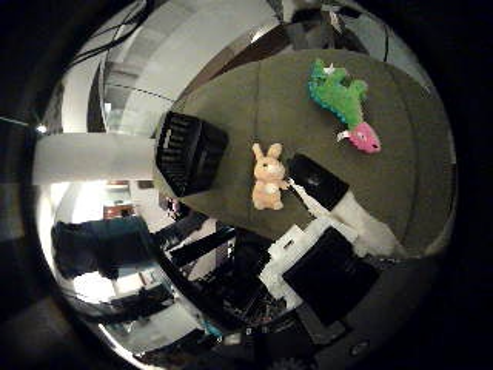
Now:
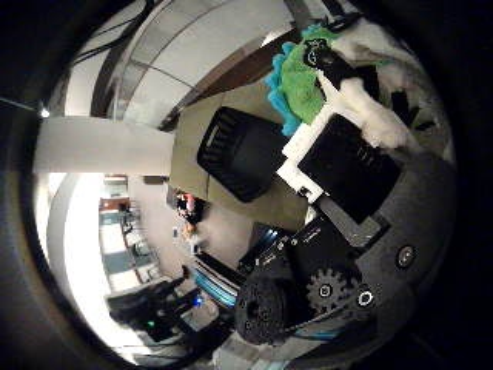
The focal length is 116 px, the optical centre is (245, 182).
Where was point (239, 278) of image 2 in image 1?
[174, 269]
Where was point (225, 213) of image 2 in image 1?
hidden
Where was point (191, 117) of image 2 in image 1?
hidden
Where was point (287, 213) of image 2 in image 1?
[229, 209]
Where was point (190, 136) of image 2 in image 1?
hidden
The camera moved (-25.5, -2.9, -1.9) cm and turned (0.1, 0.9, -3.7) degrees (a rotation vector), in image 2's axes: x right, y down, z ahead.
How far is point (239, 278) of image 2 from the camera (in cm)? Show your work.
Same point in image 1: (174, 269)
Lens distortion: too large to triangulate
Estimated depth ≈ 31.8 cm
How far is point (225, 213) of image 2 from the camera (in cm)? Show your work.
Same point in image 1: hidden, so can't triangulate
Estimated depth ≈ 125.0 cm
